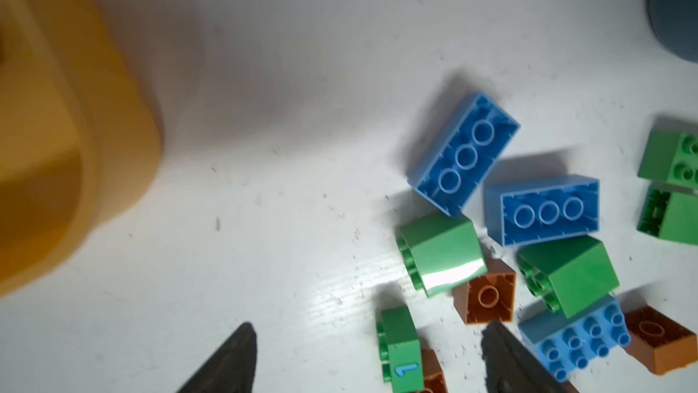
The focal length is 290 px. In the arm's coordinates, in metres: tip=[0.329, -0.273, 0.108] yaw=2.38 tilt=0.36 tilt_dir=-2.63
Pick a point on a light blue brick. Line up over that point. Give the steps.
Light blue brick: pixel (458, 162)
Where the gripper would land: (349, 232)
Error right in the image ≈ 0.063 m
Error up in the image ≈ 0.044 m
Image right, in the arm's axes = (cos(yaw), sin(yaw)) = (cos(2.38), sin(2.38)) = (-0.724, 0.690)
Image up, in the arm's axes = (-sin(yaw), cos(yaw)) = (-0.690, -0.724)
Move = error right × image right + error up × image up = 0.063 × (-0.724, 0.690) + 0.044 × (-0.690, -0.724) = (-0.076, 0.012) m
New position = tip + move = (0.329, -0.273) + (-0.076, 0.012) = (0.253, -0.261) m
Distance to move = √((-0.076)² + 0.012²) = 0.077 m
Already lined up (within 0.02 m)? 0.077 ≥ 0.02, so no
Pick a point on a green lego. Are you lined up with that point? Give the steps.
Green lego: pixel (437, 243)
Where the gripper would land: (349, 232)
Error right in the image ≈ 0.048 m
Error up in the image ≈ 0.002 m
Image right, in the arm's axes = (cos(yaw), sin(yaw)) = (cos(2.38), sin(2.38)) = (-0.724, 0.690)
Image up, in the arm's axes = (-sin(yaw), cos(yaw)) = (-0.690, -0.724)
Move = error right × image right + error up × image up = 0.048 × (-0.724, 0.690) + 0.002 × (-0.690, -0.724) = (-0.036, 0.032) m
New position = tip + move = (0.329, -0.273) + (-0.036, 0.032) = (0.293, -0.241) m
Distance to move = √((-0.036)² + 0.032²) = 0.048 m
Lined up (within 0.02 m)? 0.048 ≥ 0.02, so no
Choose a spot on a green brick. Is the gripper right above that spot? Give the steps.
Green brick: pixel (567, 270)
Where the gripper would land: (349, 232)
Error right in the image ≈ 0.130 m
Error up in the image ≈ -0.017 m
Image right, in the arm's axes = (cos(yaw), sin(yaw)) = (cos(2.38), sin(2.38)) = (-0.724, 0.690)
Image up, in the arm's axes = (-sin(yaw), cos(yaw)) = (-0.690, -0.724)
Move = error right × image right + error up × image up = 0.130 × (-0.724, 0.690) + (-0.017) × (-0.690, -0.724) = (-0.082, 0.102) m
New position = tip + move = (0.329, -0.273) + (-0.082, 0.102) = (0.247, -0.171) m
Distance to move = √((-0.082)² + 0.102²) = 0.131 m
Lined up (within 0.02 m)? 0.131 ≥ 0.02, so no
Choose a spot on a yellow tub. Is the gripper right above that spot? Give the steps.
Yellow tub: pixel (56, 133)
Where the gripper would land: (349, 232)
Error right in the image ≈ -0.163 m
Error up in the image ≈ 0.060 m
Image right, in the arm's axes = (cos(yaw), sin(yaw)) = (cos(2.38), sin(2.38)) = (-0.724, 0.690)
Image up, in the arm's axes = (-sin(yaw), cos(yaw)) = (-0.690, -0.724)
Move = error right × image right + error up × image up = -0.163 × (-0.724, 0.690) + 0.060 × (-0.690, -0.724) = (0.077, -0.156) m
New position = tip + move = (0.329, -0.273) + (0.077, -0.156) = (0.406, -0.429) m
Distance to move = √(0.077² + (-0.156)²) = 0.174 m
Lined up (within 0.02 m)? 0.174 ≥ 0.02, so no
